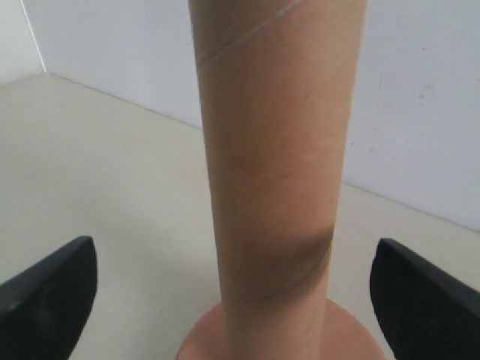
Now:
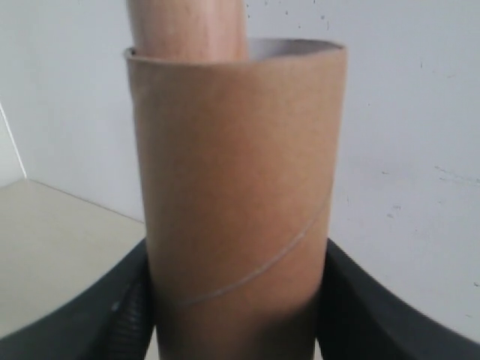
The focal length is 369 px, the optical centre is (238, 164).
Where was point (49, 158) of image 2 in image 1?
[69, 49]
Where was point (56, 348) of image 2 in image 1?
on the gripper
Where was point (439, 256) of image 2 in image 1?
[465, 139]
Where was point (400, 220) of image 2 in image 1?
[432, 102]
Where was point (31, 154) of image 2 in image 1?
[50, 45]
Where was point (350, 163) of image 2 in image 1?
[390, 41]
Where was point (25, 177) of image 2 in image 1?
[44, 70]
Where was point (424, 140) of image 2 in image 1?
[474, 11]
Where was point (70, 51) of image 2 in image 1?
out of view
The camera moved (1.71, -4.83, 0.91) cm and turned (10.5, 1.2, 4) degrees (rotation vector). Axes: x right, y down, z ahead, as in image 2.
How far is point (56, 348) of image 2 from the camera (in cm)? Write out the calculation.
Same point in image 1: it moves with the camera, so can't triangulate
Estimated depth ≈ 6.0 cm
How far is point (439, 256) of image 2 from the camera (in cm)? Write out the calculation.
Same point in image 1: (465, 139)
Lens distortion: small
Without the rotation = (465, 139) rotated by (-10.5, -1.2, -4) degrees = (455, 191)
Shift in y = 191 - 256 = -65 px
Pixels from centre = 191 - 164 = 27 px
Depth = (focal length · move down - pixels from centre · move ahead) / shift = (369 · (-4.83) - 27 · 0.91) / (-65) = (-1782.27 - 24.57) / (-65) = -1806.84 / (-65) = 27.8 cm
